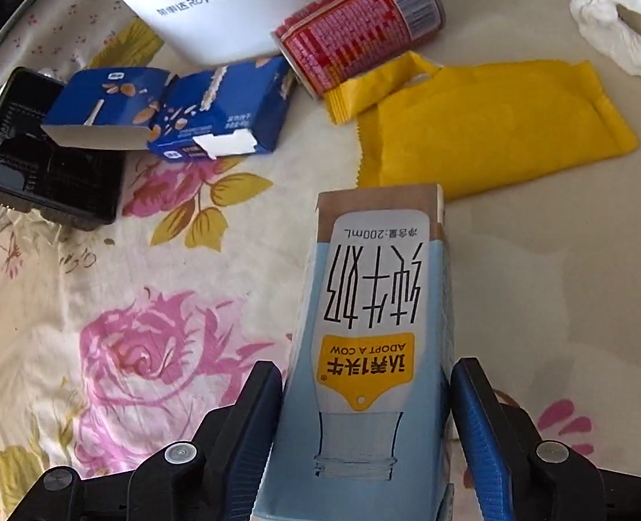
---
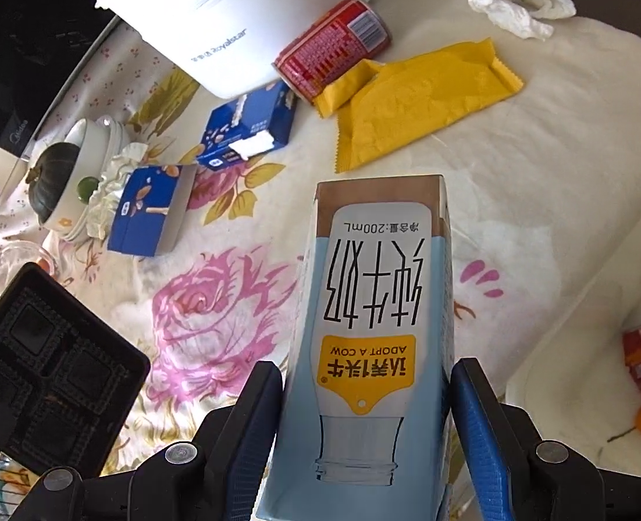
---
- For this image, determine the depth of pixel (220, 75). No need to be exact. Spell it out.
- thirty-five centimetres
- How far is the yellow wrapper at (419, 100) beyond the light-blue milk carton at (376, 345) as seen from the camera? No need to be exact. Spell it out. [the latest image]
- thirteen centimetres
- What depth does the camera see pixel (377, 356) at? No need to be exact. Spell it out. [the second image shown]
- eleven centimetres
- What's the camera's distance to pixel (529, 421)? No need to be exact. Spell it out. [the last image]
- eight centimetres
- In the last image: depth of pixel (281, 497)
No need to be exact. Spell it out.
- nine centimetres
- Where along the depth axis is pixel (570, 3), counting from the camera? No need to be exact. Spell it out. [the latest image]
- twenty centimetres
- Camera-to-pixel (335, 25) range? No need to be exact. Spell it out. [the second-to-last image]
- nineteen centimetres
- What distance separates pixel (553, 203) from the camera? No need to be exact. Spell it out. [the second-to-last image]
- fifteen centimetres
